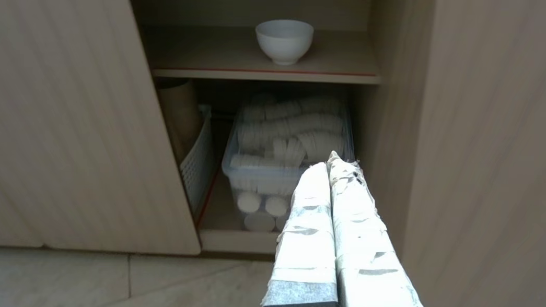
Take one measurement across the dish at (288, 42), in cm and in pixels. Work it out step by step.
Actual span ≈ 10.4 cm
Opposite edges: (257, 42), (312, 42)
Span in pixels = 312 - 257 = 55 px
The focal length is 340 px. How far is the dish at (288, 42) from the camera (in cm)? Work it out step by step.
Depth = focal length · actual span / span in pixels = 340 · 10.4 / 55 = 64.3 cm
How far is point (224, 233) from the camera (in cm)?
84.9
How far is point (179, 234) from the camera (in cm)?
81.9
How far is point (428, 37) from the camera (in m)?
0.409
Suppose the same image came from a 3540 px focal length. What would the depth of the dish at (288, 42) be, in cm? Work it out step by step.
Depth = focal length · actual span / span in pixels = 3540 · 10.4 / 55 = 669.4 cm
